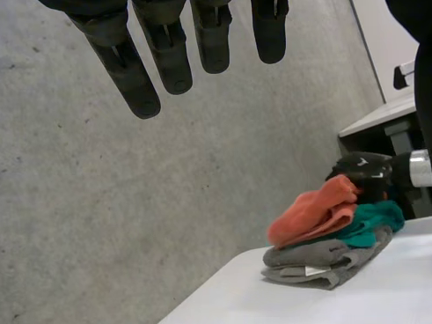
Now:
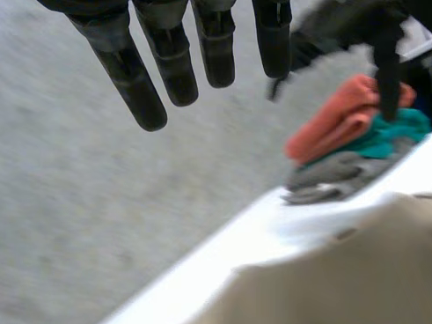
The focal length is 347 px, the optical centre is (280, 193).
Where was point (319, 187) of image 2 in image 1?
[303, 271]
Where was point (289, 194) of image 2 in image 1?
[267, 269]
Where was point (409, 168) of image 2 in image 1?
[391, 261]
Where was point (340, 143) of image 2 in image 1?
[326, 233]
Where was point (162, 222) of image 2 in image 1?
[130, 290]
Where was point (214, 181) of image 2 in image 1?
[186, 244]
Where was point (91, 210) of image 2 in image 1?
[54, 280]
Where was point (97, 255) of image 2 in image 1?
out of view
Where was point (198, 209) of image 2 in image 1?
[168, 274]
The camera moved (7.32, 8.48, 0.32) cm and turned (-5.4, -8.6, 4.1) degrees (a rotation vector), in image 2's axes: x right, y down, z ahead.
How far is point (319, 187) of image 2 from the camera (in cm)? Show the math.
Match in image 1: (303, 271)
Lens distortion: small
Corrected for the turn = (303, 271) rotated by (5.4, 8.6, -4.1) degrees = (360, 235)
Disparity in y = 235 - 187 = 48 px
Pixels from centre = 235 - 193 = 42 px
Depth = (focal length × move down - pixels from centre × move ahead) / disparity = (347 × 8.48 - 42 × 0.32) / 48 = (2942.56 - 13.44) / 48 = 2929.12 / 48 = 61.0 cm
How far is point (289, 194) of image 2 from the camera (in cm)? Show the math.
Match in image 1: (267, 269)
Lens distortion: small
Corrected for the turn = (267, 269) rotated by (5.4, 8.6, -4.1) degrees = (323, 235)
Disparity in y = 235 - 194 = 41 px
Pixels from centre = 235 - 193 = 42 px
Depth = (focal length × move down - pixels from centre × move ahead) / disparity = (347 × 8.48 - 42 × 0.32) / 41 = (2942.56 - 13.44) / 41 = 2929.12 / 41 = 71.4 cm
